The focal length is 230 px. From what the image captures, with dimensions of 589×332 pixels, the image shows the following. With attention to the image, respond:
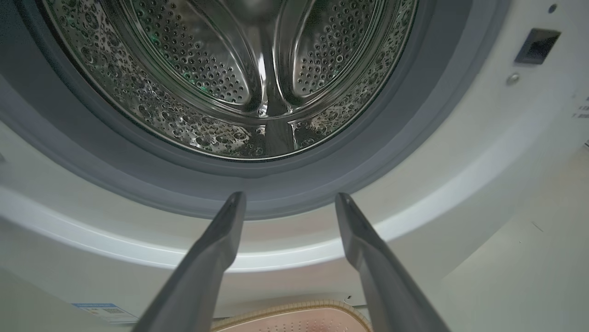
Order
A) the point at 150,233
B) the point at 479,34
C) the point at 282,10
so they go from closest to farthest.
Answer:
the point at 479,34 < the point at 150,233 < the point at 282,10

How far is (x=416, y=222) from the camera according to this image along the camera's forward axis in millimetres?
242

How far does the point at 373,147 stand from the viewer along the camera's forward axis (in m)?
0.19

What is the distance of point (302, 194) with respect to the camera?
8.95 inches

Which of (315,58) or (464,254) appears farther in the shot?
(315,58)

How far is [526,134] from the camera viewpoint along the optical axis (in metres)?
0.17

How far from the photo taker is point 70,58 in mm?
183

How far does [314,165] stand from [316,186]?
22 millimetres

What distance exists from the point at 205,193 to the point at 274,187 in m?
0.07

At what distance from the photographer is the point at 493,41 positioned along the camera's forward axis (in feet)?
0.44

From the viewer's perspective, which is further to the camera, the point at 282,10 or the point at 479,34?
the point at 282,10

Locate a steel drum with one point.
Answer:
[230, 78]

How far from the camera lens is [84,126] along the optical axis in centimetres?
17.4

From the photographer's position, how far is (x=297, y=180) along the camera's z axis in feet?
0.72

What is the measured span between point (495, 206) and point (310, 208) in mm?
197

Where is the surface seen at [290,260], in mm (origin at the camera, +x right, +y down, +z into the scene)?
(-5, 103, 277)

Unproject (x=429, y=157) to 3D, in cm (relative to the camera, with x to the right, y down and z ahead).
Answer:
(11.7, -1.8, 19.3)

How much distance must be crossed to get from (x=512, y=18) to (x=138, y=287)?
0.44 meters
